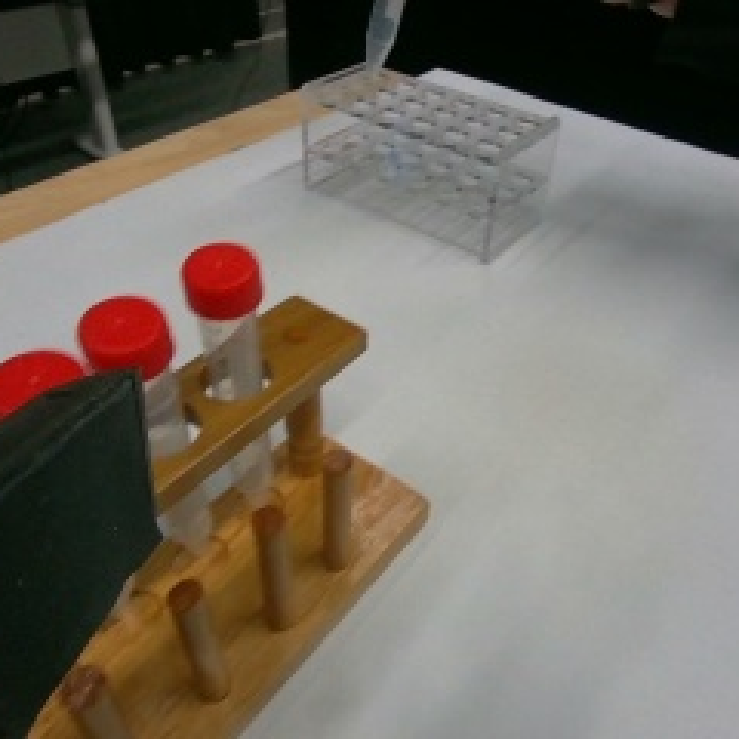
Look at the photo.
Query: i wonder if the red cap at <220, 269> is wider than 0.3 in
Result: Yes.
